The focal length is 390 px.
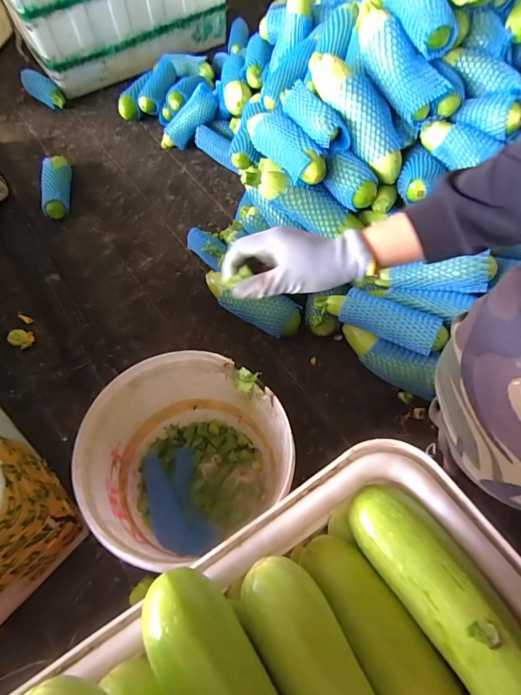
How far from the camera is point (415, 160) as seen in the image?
0.714 m

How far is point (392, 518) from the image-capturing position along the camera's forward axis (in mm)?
314

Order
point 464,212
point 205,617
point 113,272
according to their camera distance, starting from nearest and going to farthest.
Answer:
1. point 205,617
2. point 464,212
3. point 113,272

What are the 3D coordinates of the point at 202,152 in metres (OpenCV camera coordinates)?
(-0.160, -0.538, 1.081)

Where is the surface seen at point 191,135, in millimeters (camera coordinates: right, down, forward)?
(-192, -587, 1086)

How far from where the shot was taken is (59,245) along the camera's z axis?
95.7 cm

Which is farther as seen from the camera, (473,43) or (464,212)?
(473,43)

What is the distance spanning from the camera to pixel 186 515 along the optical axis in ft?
2.079

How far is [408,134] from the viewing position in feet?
2.373

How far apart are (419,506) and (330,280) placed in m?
0.234

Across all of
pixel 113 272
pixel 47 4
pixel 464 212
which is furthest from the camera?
pixel 47 4

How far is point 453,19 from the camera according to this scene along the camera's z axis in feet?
2.080

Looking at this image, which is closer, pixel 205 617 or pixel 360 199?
pixel 205 617

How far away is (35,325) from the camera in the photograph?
86.6 centimetres

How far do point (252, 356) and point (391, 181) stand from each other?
0.424 metres

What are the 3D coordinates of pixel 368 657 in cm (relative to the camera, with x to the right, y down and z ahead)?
(8.0, 22.8, 28.8)

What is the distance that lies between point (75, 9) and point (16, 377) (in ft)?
3.428

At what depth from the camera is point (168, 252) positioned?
0.944m

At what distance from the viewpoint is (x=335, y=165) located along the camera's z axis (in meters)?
0.718

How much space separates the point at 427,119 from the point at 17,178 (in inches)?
40.26

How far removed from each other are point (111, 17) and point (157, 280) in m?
0.889

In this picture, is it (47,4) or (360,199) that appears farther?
(47,4)

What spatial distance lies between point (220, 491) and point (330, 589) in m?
0.385
